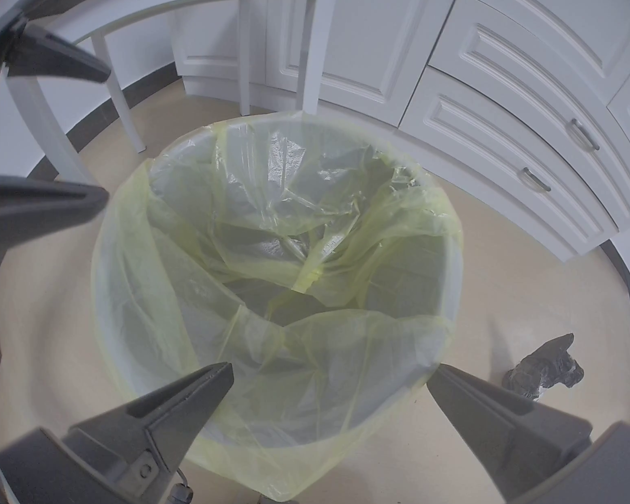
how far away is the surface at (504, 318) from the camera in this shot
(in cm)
36.2 centimeters

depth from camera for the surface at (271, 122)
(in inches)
6.2 inches

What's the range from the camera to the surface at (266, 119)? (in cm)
15.7 centimeters

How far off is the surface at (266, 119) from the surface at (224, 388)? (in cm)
18.7 centimeters

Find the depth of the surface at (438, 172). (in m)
0.539 meters

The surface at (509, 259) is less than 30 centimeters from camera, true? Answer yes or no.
no

